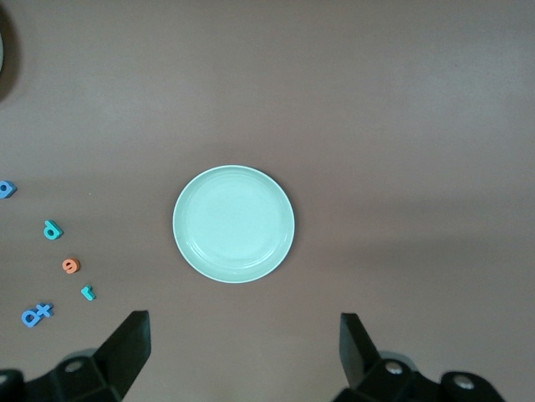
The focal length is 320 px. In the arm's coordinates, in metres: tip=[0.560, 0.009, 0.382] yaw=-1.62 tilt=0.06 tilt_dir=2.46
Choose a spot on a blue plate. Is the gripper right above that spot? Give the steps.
Blue plate: at (232, 217)
Spot straight below the gripper: (269, 201)
Gap right in the image ≈ -0.061 m
Gap up in the image ≈ -0.027 m
Image right, in the arm's axes = (cos(yaw), sin(yaw)) = (cos(-1.62), sin(-1.62)) = (-0.049, -0.999)
Image up, in the arm's axes = (-sin(yaw), cos(yaw)) = (0.999, -0.049)
Move = gap right * image right + gap up * image up = -0.061 * (-0.049, -0.999) + (-0.027) * (0.999, -0.049) = (-0.024, 0.062) m
New position = tip + move = (0.560, 0.009) + (-0.024, 0.062) = (0.536, 0.071) m
Distance to move = sqrt((-0.024)^2 + 0.062^2) = 0.066 m
Lined up (within 0.02 m)? 0.066 >= 0.02, so no
